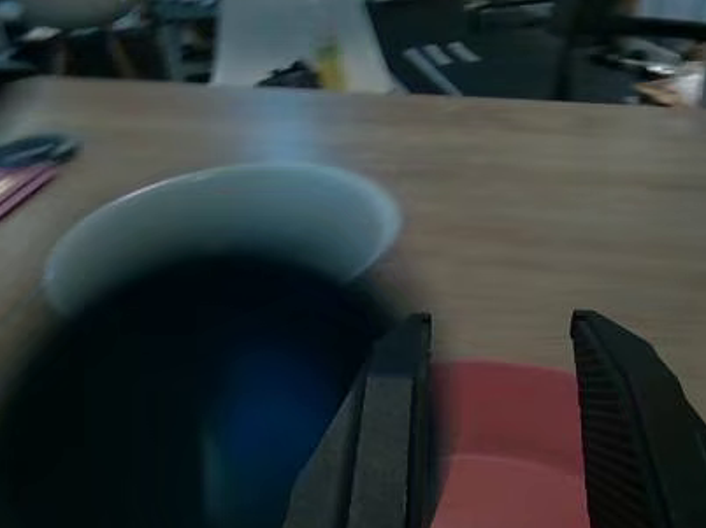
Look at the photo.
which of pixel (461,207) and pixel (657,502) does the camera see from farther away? pixel (461,207)
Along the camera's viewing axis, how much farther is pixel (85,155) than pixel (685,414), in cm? ~50.9 cm
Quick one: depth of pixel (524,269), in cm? ~38.3 cm
